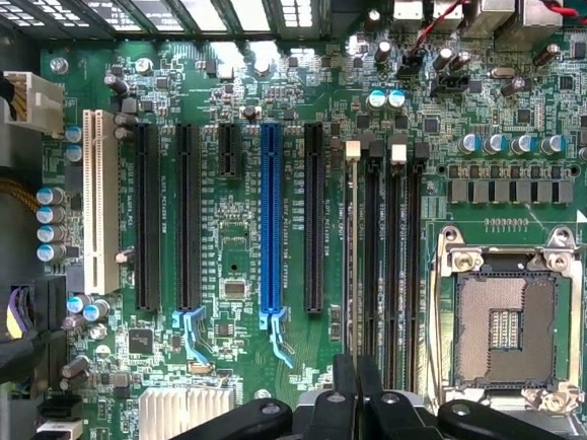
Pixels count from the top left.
- Report the depth value at the bare CPU socket.
- Roughly 199 millimetres.
- Grasp planning: width of the bare CPU socket?
- Close to 49 millimetres.
